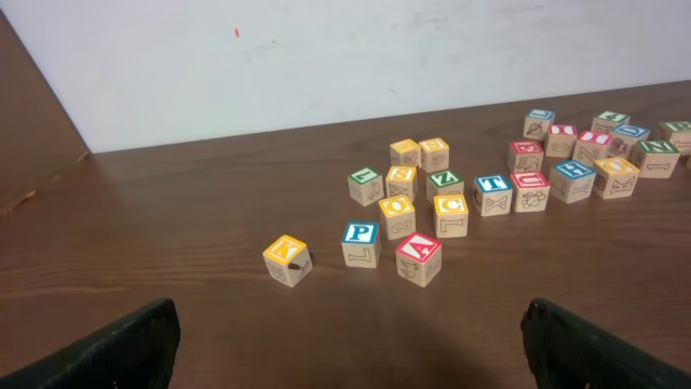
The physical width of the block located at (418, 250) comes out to 4.2cm.
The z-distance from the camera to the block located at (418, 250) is 29.4cm.
